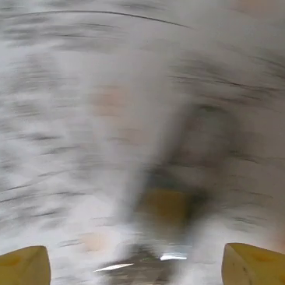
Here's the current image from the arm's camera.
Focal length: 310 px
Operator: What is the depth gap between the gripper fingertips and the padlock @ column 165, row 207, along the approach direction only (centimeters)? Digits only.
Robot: 3.7
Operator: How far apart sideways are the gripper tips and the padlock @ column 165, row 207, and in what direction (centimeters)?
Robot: right by 1.3
